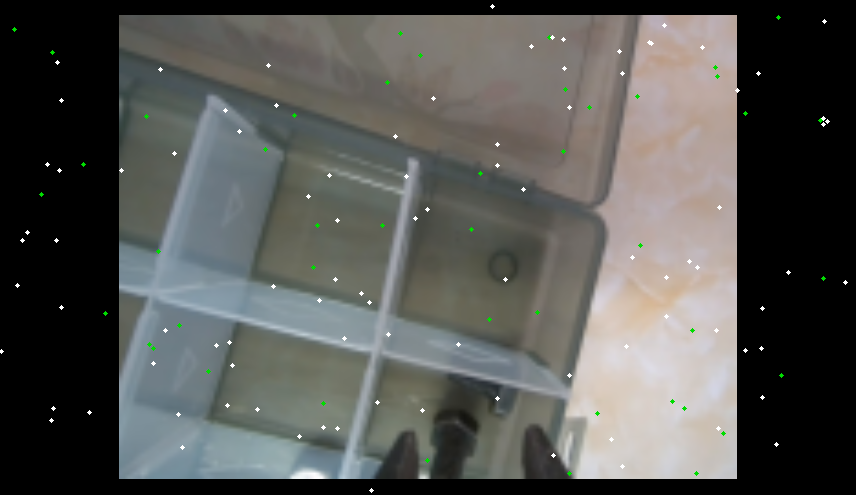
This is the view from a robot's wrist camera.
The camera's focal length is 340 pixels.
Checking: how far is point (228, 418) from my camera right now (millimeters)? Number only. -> 171
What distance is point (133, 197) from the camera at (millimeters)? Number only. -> 178
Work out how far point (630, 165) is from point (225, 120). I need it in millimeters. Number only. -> 190
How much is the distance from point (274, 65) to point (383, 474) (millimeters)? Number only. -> 179
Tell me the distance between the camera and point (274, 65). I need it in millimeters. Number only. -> 181
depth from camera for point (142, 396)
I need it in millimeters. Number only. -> 127
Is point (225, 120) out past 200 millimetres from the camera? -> no
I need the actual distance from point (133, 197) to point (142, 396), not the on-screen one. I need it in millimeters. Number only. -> 94
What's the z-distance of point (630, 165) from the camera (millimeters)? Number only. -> 177
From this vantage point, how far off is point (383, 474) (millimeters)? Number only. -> 77
